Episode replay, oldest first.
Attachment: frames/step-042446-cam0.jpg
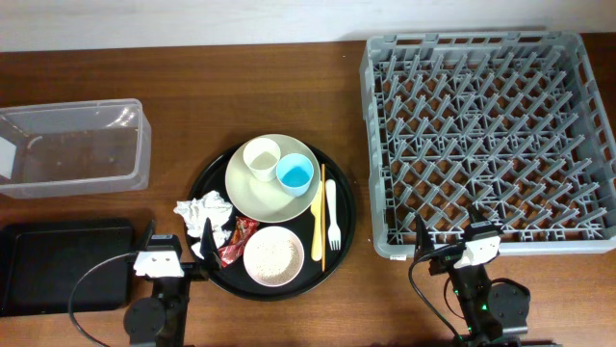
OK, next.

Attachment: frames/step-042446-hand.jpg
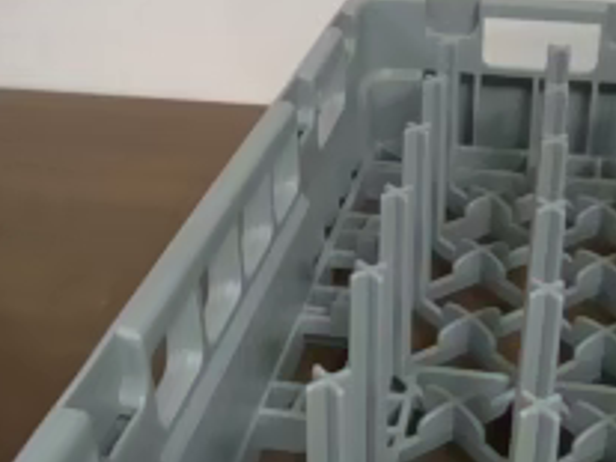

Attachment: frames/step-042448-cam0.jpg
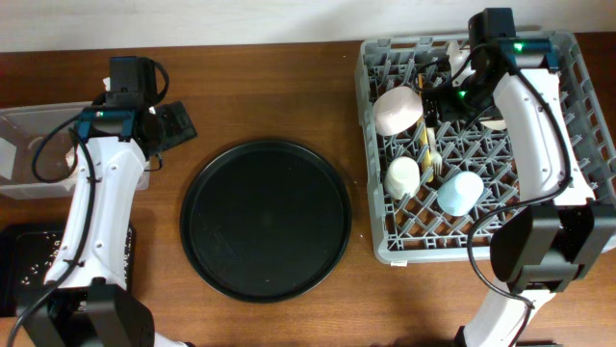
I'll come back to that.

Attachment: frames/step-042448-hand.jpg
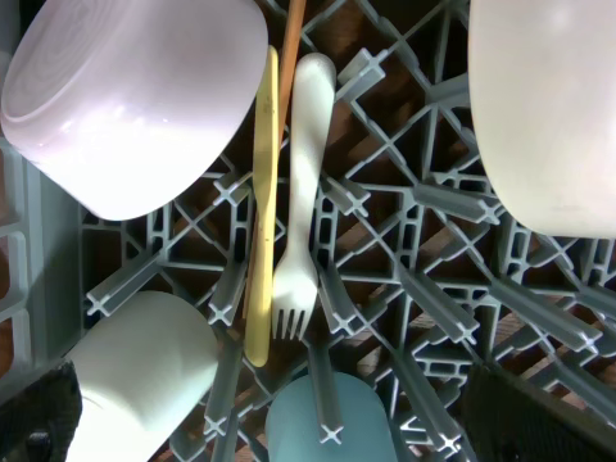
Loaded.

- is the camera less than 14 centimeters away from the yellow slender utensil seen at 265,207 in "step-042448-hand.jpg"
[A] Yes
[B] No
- B
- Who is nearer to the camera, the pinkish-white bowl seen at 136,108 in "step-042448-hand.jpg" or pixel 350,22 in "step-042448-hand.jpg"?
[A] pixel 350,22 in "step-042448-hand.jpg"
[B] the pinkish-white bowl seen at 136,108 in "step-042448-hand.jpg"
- B
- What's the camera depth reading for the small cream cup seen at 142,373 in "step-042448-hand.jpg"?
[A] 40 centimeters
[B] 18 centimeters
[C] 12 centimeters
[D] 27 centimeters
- B
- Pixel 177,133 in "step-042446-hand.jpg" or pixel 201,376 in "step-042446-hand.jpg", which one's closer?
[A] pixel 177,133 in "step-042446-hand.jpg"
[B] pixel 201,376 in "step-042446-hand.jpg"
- B
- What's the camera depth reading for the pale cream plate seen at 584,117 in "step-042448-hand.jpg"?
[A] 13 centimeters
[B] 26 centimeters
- A
